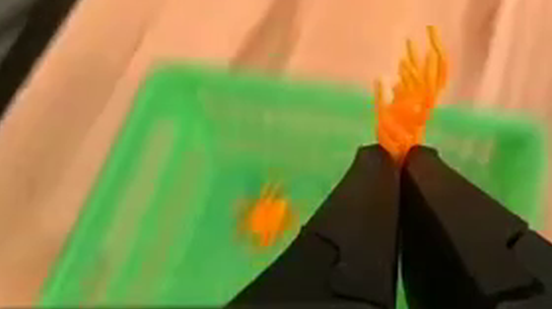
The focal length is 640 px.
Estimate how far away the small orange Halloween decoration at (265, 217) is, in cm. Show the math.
Real size ≈ 2.2 cm
Endpoints: (247, 236), (284, 198)
Size in the image = sqrt((284 - 247)^2 + (236 - 198)^2) = 53 px
Distance = focal length * real size / size in the image = 640 * 2.2 / 53 = 26.6 cm
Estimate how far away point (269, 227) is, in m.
0.26
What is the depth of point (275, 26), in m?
0.33
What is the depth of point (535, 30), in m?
0.31
